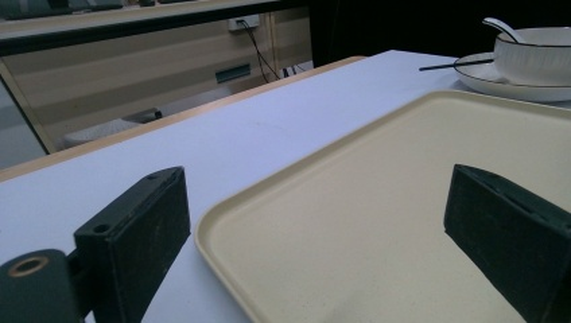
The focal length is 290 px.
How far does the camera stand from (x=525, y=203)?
69 millimetres

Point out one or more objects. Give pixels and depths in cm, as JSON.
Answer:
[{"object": "tray", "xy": [376, 202], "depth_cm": 23.0}]

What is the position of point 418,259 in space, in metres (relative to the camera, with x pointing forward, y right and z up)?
(0.181, 0.083, -0.061)

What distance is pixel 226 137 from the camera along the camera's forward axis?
360 mm

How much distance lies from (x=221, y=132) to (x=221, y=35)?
1.201 meters

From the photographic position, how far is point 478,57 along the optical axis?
43.7cm

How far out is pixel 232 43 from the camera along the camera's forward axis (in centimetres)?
144.9

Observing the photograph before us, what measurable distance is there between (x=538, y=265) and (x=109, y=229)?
9.2 centimetres

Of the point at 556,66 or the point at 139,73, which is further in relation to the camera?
the point at 139,73

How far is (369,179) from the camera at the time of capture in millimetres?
256

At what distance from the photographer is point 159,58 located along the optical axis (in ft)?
4.258

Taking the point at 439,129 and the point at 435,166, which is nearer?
the point at 435,166

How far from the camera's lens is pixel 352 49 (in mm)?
1209

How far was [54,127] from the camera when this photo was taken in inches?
46.40

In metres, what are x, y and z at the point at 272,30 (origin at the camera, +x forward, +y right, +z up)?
(1.520, -0.068, 0.686)

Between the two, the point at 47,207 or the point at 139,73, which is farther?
the point at 139,73

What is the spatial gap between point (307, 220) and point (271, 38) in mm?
1491

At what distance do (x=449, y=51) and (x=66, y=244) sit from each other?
0.961 m
